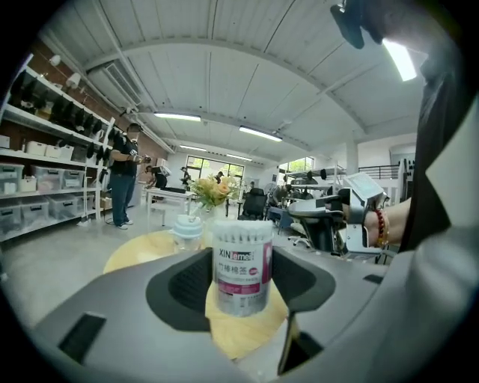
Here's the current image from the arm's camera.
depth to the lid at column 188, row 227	290 mm
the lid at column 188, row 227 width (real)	77 mm
